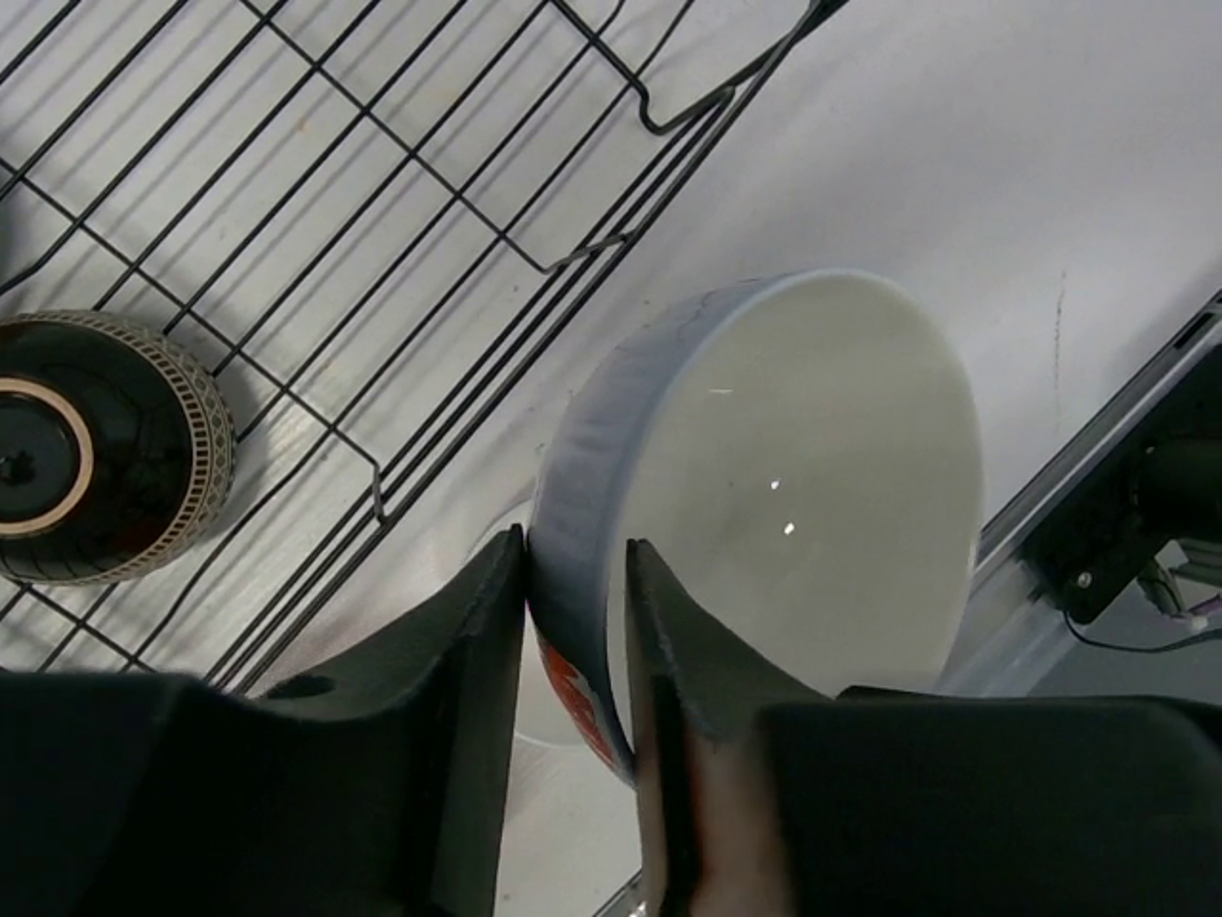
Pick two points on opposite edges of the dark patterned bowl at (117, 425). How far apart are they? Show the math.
True size ≈ 10.1 cm
Opposite edges: (117, 318), (117, 579)
Size in pixels = 579 − 318 = 261 px
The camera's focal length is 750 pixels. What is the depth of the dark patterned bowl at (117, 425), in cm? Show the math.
Distance from the camera = focal length × true size ÷ size in pixels = 750 × 10.1 ÷ 261 = 29.0 cm
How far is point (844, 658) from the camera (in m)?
0.196
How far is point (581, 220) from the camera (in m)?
0.374
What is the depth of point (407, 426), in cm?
36.3
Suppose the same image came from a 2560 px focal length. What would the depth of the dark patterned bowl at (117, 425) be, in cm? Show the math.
Distance from the camera = focal length × true size ÷ size in pixels = 2560 × 10.1 ÷ 261 = 99.1 cm
